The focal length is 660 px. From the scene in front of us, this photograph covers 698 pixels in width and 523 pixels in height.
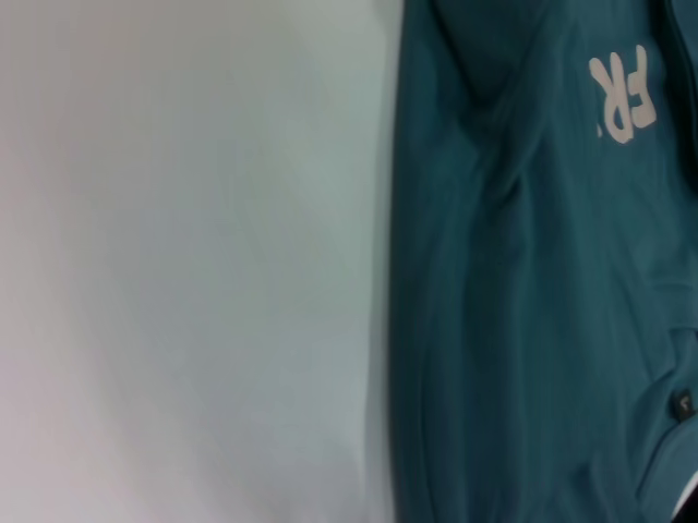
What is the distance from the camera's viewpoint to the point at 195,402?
177 millimetres

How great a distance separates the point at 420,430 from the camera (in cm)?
22.3

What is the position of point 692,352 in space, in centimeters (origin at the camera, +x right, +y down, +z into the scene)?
(18.9, 4.7, 36.2)

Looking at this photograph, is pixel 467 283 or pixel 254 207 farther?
pixel 467 283

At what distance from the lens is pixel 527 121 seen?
27.4 centimetres

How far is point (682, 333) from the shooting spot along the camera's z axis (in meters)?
0.36

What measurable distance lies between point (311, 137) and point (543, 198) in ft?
0.36

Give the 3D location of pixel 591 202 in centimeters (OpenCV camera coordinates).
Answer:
(12.2, -3.1, 32.8)

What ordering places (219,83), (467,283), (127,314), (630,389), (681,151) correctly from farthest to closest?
(681,151), (630,389), (467,283), (219,83), (127,314)

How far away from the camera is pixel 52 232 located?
16.4cm

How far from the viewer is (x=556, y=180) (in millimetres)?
285

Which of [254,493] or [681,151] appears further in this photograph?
[681,151]

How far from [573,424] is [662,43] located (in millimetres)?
270

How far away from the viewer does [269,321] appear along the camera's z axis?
0.20 m

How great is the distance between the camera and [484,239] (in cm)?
26.0

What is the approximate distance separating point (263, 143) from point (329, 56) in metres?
0.05

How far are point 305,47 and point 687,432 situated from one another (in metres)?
0.27

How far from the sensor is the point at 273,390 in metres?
0.19

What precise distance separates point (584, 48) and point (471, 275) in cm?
17.3

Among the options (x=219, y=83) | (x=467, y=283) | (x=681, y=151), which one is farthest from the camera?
(x=681, y=151)

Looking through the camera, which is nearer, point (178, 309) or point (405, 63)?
point (178, 309)

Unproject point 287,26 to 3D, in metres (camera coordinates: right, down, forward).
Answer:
(-0.019, -0.082, 0.227)

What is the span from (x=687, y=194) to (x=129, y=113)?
33.4 centimetres
